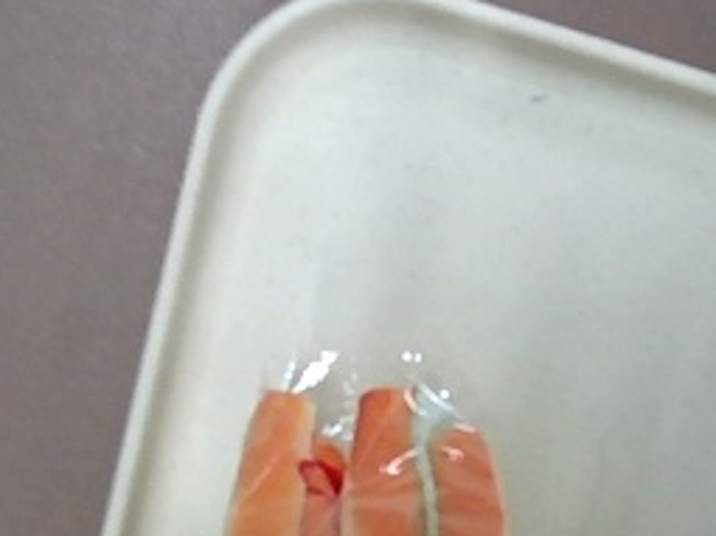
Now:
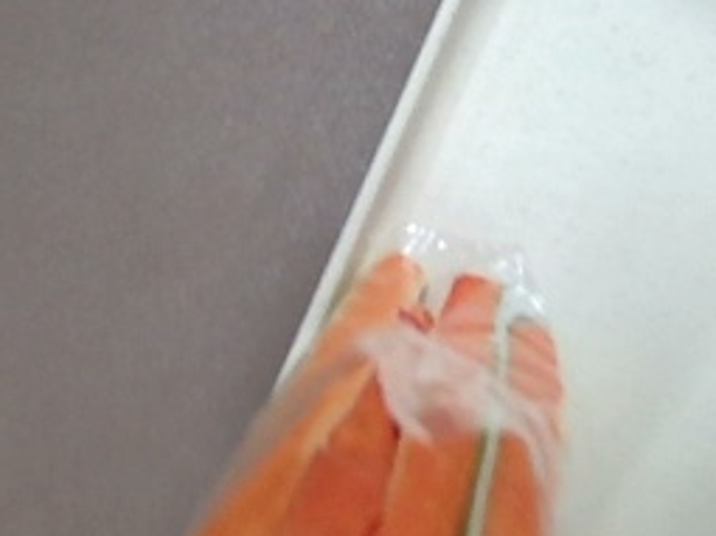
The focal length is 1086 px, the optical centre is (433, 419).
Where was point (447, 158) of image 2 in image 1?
[235, 299]
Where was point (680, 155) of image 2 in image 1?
[470, 260]
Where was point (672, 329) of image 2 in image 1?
[489, 432]
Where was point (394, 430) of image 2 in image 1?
moved
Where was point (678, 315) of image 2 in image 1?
[493, 417]
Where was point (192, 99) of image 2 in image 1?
out of view
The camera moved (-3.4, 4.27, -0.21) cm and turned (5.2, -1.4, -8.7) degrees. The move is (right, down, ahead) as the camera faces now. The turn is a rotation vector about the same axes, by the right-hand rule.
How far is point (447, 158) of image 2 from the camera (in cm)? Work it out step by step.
Match in image 1: (235, 299)
Lens distortion: small
Without the rotation = (235, 299) rotated by (-5.2, 1.4, 8.7) degrees = (276, 372)
Shift in y = 372 - 158 = 214 px
Pixels from centre = 372 - 419 = -47 px
Depth = (focal length × move down - pixels from centre × move ahead) / shift = (1086 × 4.27 - (-47) × (-0.21)) / 214 = (4637.22 - 9.87) / 214 = 4627.35 / 214 = 21.6 cm
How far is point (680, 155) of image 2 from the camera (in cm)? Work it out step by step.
Match in image 1: (470, 260)
Lens distortion: small
Without the rotation = (470, 260) rotated by (-5.2, 1.4, 8.7) degrees = (512, 368)
Shift in y = 368 - 155 = 213 px
Pixels from centre = 368 - 419 = -51 px
Depth = (focal length × move down - pixels from centre × move ahead) / shift = (1086 × 4.27 - (-51) × (-0.21)) / 213 = (4637.22 - 10.71) / 213 = 4626.51 / 213 = 21.7 cm
